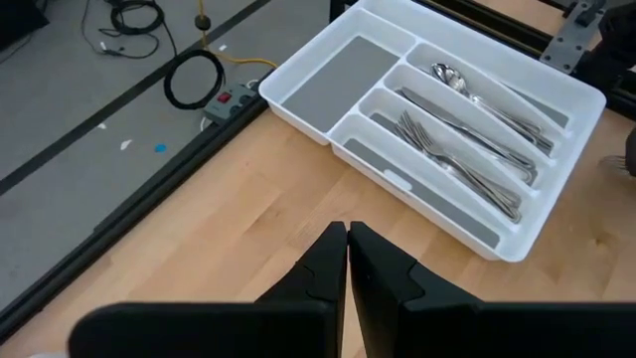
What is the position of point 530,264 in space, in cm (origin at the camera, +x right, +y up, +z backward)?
(25.2, -9.8, -38.3)

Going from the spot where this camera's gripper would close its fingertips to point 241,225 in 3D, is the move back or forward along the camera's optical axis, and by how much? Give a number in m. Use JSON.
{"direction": "forward", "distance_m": 0.294}

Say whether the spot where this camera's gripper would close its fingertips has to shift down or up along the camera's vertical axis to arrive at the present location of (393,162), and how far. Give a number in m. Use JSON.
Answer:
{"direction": "up", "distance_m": 0.046}

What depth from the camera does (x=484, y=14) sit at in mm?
557

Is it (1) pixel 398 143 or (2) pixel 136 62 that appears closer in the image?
(1) pixel 398 143

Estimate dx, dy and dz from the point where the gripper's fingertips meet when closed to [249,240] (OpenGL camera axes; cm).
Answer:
(-9.7, -5.2, -28.6)

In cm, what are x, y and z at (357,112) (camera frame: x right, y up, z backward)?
(4.9, 9.1, -42.5)

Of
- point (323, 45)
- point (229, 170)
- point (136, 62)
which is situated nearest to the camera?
point (229, 170)

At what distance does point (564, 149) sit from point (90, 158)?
66.44 inches

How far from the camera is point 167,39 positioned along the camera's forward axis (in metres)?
1.760

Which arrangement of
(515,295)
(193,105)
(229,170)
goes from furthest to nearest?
(193,105) > (229,170) > (515,295)

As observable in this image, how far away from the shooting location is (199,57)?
1631 millimetres

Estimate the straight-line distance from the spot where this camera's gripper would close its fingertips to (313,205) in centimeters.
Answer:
30.8

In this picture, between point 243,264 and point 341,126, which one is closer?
point 243,264

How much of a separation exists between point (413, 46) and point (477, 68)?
0.098m

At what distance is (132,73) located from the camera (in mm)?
1653

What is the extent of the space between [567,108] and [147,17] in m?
2.112

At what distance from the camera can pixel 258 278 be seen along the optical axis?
375 millimetres

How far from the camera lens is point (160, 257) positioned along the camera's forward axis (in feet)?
1.264

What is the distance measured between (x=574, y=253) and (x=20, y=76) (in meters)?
2.340

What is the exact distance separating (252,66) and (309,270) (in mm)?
1745

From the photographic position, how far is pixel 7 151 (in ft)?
4.751

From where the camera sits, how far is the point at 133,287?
0.369 metres

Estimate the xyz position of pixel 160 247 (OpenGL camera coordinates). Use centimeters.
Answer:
(-19.5, -7.9, -39.1)

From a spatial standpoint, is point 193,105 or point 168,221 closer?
point 168,221

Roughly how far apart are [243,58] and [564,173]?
1.612 m

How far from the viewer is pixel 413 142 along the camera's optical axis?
1.453ft
